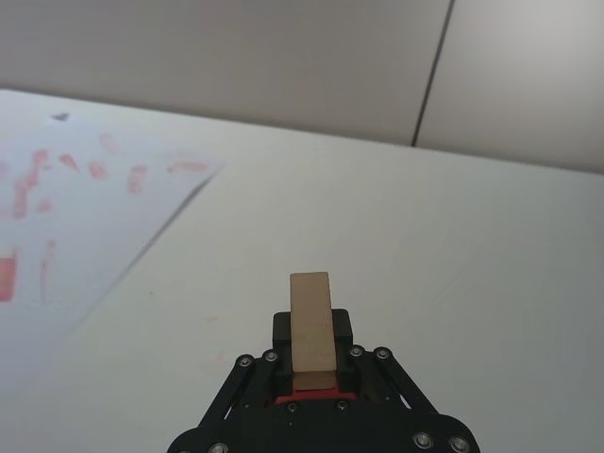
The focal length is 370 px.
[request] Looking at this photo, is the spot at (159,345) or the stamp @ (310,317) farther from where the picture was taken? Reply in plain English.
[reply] The spot at (159,345), by depth.
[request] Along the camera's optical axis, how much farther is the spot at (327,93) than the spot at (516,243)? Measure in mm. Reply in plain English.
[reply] Looks like 70 millimeters.
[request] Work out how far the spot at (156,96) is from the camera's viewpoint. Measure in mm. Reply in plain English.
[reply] About 412 millimeters.
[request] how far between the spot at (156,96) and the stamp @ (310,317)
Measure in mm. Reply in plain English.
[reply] Roughly 356 millimeters.
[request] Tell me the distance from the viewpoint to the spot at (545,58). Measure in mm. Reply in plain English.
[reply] The camera is 300 millimeters from the spot at (545,58).
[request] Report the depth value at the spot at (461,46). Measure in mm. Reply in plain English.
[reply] About 308 millimeters.
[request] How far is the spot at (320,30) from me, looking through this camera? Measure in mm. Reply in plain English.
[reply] Depth: 325 millimeters.
